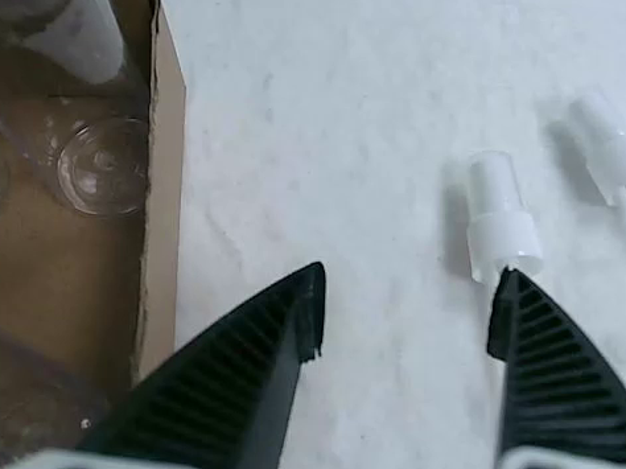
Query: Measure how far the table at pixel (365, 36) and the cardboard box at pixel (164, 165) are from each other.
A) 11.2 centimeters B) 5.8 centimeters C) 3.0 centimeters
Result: A)
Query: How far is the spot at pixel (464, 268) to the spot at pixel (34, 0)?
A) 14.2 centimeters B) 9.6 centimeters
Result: A)
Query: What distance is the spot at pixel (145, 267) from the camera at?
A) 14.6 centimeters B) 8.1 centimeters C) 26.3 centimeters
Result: A)
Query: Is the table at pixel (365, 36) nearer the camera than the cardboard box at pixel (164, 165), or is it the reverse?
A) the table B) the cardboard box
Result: B)
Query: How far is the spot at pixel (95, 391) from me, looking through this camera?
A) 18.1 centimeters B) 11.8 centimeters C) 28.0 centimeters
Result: A)
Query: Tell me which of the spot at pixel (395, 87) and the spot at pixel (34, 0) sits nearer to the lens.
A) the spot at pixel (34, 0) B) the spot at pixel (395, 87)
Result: A)
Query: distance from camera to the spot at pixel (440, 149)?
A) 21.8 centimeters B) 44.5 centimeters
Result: A)
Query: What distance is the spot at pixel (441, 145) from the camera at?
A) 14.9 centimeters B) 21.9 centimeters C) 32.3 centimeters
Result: B)
